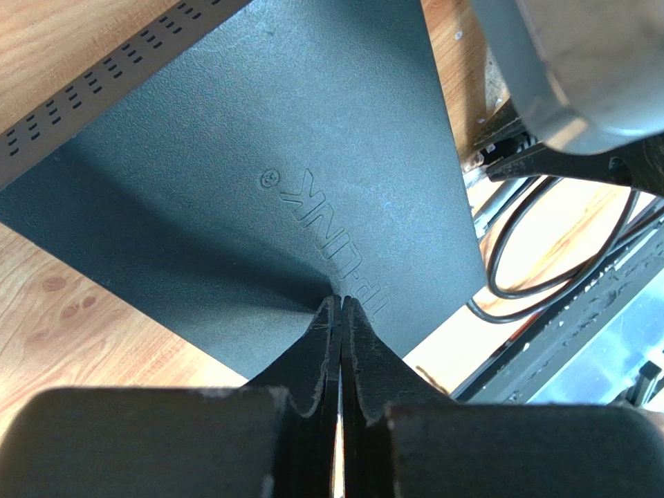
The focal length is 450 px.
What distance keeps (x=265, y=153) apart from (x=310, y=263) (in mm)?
40

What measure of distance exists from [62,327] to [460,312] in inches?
8.19

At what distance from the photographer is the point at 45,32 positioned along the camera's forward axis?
93 millimetres

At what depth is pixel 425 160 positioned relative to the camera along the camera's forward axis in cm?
13.8

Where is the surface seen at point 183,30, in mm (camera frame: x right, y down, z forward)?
(-30, -44, 90)

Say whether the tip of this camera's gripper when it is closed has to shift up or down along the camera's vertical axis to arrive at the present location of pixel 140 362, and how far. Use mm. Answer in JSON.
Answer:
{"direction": "down", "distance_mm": 19}

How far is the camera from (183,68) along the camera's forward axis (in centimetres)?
8.7

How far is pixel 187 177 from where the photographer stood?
0.099m

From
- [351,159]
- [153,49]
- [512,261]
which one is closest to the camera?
[153,49]

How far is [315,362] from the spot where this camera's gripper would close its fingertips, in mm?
58

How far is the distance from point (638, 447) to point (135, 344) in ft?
0.486

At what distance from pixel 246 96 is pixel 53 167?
0.040 m

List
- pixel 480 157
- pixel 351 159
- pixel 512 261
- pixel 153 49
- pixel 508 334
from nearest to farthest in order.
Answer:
1. pixel 153 49
2. pixel 351 159
3. pixel 480 157
4. pixel 512 261
5. pixel 508 334

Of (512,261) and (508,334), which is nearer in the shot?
(512,261)

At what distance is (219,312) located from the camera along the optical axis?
12.6 cm

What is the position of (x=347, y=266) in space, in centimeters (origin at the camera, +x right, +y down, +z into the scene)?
(0.5, 0.6, 14.5)

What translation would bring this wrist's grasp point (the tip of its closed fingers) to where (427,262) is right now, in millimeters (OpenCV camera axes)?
(33, -15, 19)

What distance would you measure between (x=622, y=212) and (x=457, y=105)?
0.218m

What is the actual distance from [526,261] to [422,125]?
7.23 inches

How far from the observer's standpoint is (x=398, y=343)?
191mm

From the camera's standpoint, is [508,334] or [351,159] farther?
[508,334]

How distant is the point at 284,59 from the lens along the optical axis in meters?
0.096

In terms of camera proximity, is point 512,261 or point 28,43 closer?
point 28,43

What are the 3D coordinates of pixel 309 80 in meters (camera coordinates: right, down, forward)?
(-0.005, -0.038, 0.102)

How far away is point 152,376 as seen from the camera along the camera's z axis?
161 mm

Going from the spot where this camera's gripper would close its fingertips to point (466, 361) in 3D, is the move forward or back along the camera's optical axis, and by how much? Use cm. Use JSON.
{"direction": "forward", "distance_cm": 16.8}

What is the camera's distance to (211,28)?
0.086m
